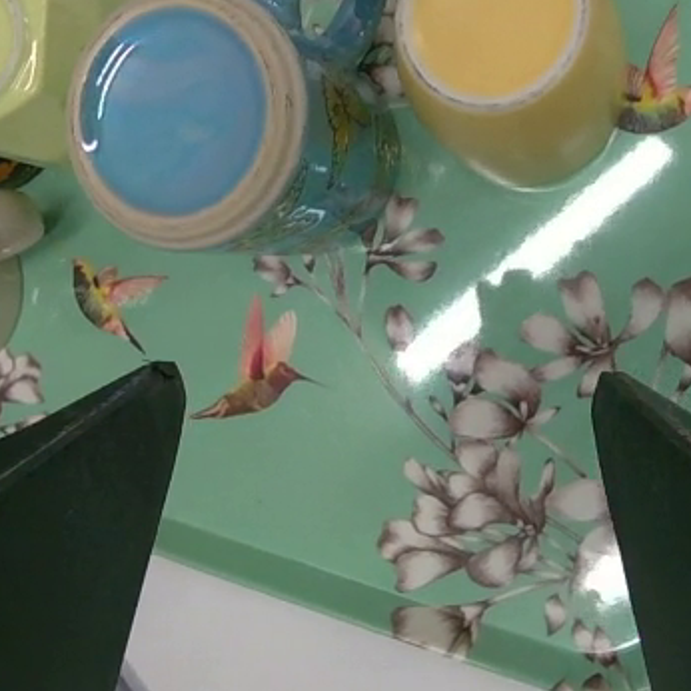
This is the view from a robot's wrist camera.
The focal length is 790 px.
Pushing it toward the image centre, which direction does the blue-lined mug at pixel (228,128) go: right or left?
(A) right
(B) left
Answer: (A) right
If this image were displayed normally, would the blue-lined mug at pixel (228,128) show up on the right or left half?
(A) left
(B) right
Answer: (A) left
